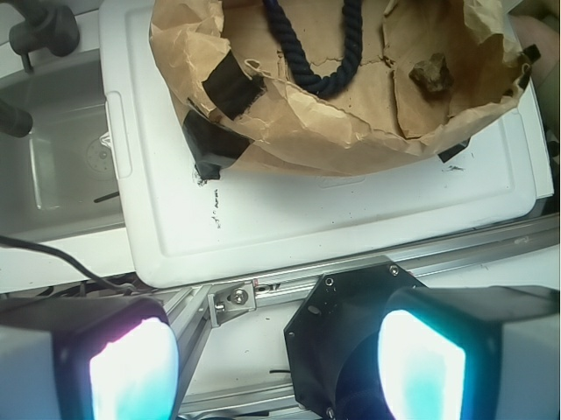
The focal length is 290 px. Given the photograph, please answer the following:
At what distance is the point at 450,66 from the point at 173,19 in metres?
0.259

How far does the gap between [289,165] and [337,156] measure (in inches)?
1.99

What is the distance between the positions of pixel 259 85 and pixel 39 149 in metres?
0.341

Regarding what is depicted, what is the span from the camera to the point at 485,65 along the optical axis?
0.708ft

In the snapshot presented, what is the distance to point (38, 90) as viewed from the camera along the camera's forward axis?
299 millimetres

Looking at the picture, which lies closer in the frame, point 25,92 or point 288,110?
point 288,110

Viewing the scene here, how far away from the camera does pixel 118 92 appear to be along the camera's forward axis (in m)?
0.267

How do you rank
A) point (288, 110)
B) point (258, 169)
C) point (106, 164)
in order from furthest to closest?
point (106, 164)
point (258, 169)
point (288, 110)

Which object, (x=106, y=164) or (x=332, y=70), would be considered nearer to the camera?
(x=332, y=70)

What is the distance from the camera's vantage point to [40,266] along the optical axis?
0.281 meters

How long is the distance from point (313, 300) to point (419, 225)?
0.126 meters

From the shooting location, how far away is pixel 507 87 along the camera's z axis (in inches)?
7.22

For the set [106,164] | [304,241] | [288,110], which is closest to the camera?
[288,110]

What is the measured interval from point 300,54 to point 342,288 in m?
0.216

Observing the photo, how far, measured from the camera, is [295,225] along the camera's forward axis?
27.4 centimetres

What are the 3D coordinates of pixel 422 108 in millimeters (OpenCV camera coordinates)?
(152, -103, 274)

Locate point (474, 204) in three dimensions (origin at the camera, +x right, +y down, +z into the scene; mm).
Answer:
(206, -10, 275)

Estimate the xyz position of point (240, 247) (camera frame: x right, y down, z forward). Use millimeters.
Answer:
(-24, 31, 271)

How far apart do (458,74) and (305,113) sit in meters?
0.219

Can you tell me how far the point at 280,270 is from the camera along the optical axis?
27.2 centimetres

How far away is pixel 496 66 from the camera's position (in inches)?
7.69

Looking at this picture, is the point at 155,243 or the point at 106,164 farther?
the point at 106,164

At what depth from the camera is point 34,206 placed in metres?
0.338
